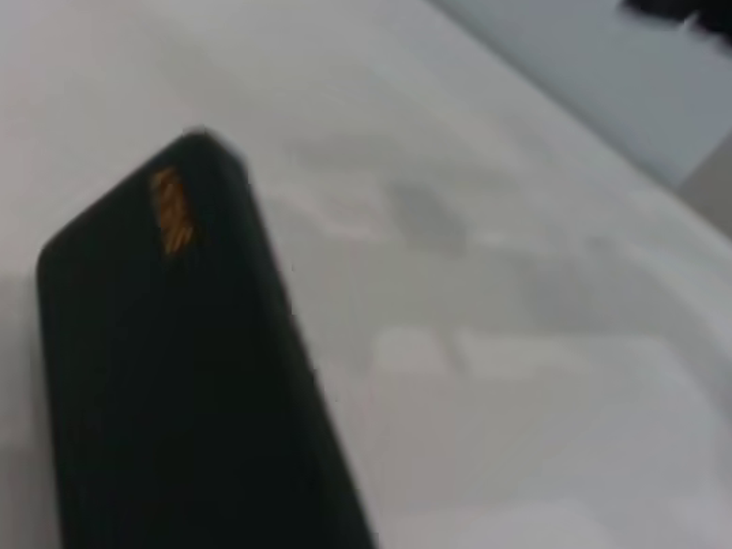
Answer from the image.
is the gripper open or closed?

i can't tell, since the gripper isn't clearly visible in this photo.

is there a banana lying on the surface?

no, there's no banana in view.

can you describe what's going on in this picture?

a dark, rectangular object with rounded corners and an orange mark near one end is lying on a pale, shiny surface. the image is quite blurry, with soft reflections on the surface and a bit of something black in the top right corner.

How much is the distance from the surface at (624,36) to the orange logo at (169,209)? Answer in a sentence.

They're about 564 millimetres apart.

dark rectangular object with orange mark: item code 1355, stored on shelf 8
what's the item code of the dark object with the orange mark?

its item code is 1355.

